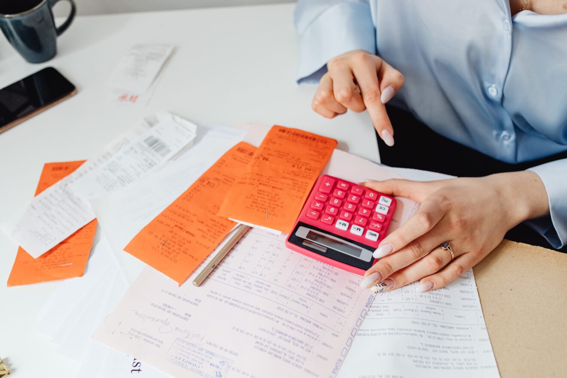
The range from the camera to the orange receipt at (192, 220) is 0.46 metres.
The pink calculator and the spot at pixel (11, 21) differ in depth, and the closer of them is the pink calculator.
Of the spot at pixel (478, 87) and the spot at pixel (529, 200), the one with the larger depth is the spot at pixel (478, 87).
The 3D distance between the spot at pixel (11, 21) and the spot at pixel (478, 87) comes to 0.53 metres.
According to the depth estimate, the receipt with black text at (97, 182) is 0.51 metres from the camera.
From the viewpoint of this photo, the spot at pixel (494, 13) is 0.51 metres away.
